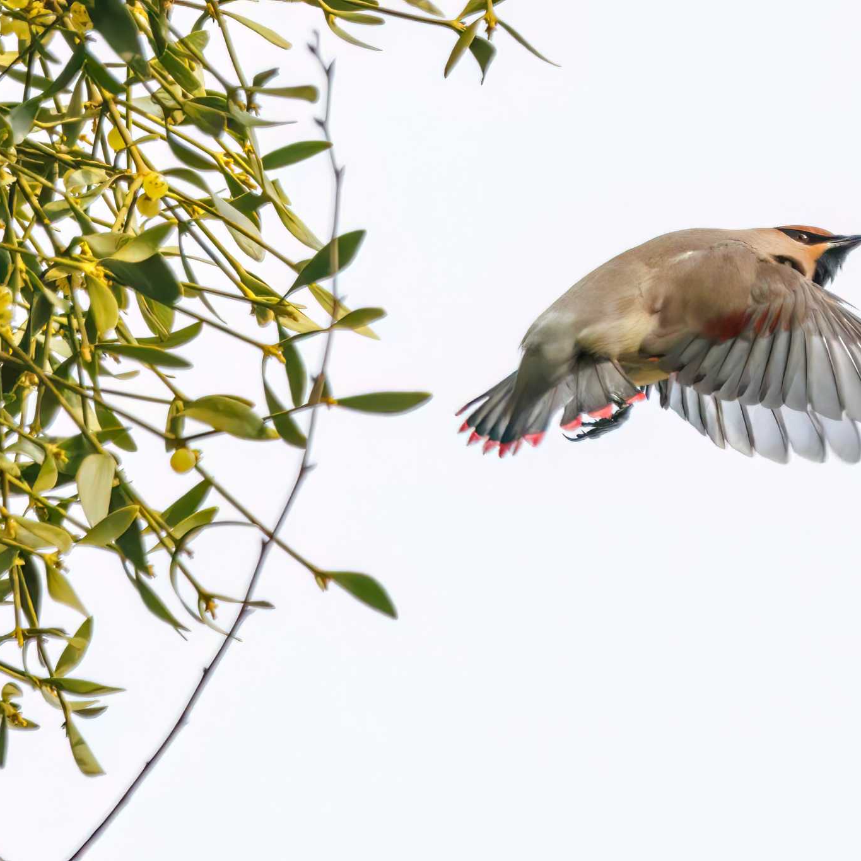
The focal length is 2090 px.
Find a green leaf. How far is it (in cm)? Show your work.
Position in the image: (385, 402)
Edges: (335, 402), (429, 398)
Size in the image = √((429 − 335)² + (402 − 398)²) = 94 px
Actual size ≈ 3.7 cm
Depth = focal length × actual size ÷ size in the image = 2090 × 3.7 ÷ 94 = 82.3 cm
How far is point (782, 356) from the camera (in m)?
1.176
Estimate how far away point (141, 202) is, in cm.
88.2
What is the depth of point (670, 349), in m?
1.202
